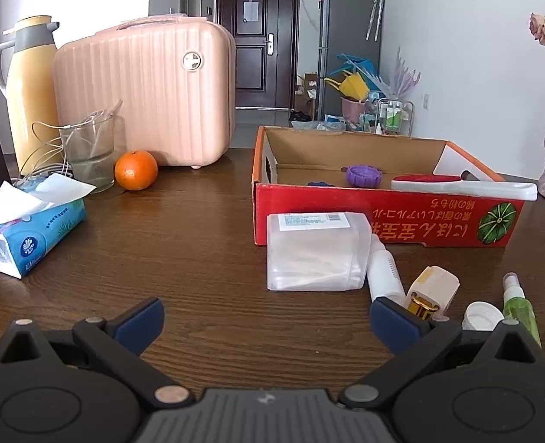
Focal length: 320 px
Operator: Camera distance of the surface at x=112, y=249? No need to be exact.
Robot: 32 cm
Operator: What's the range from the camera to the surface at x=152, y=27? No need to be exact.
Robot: 38 cm
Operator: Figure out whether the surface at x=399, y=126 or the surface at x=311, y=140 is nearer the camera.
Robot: the surface at x=311, y=140
